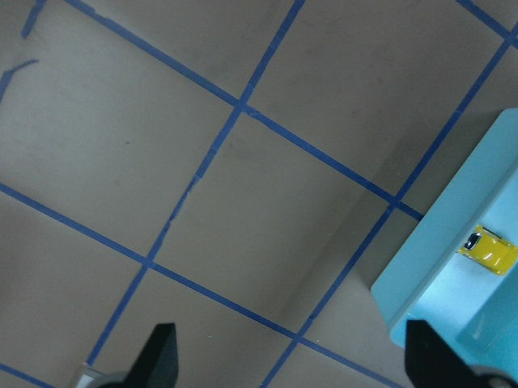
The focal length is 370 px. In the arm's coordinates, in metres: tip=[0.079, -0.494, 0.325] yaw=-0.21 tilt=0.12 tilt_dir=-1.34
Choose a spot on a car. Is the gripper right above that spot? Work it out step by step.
Car: at (484, 246)
Where the gripper would land: (257, 187)
Offset right in the image ~ 0.292 m
Offset up in the image ~ -0.079 m
Image right, in the arm's axes = (cos(yaw), sin(yaw)) = (cos(-0.21), sin(-0.21)) = (0.978, -0.208)
Image up, in the arm's axes = (-sin(yaw), cos(yaw)) = (0.208, 0.978)
Move = offset right * image right + offset up * image up = 0.292 * (0.978, -0.208) + (-0.079) * (0.208, 0.978) = (0.269, -0.138) m
Goal = tip + move = (0.079, -0.494) + (0.269, -0.138) = (0.348, -0.632) m
Length of the move = sqrt(0.269**2 + (-0.138)**2) = 0.302 m
Lined up (within 0.02 m)? 0.302 >= 0.02, so no
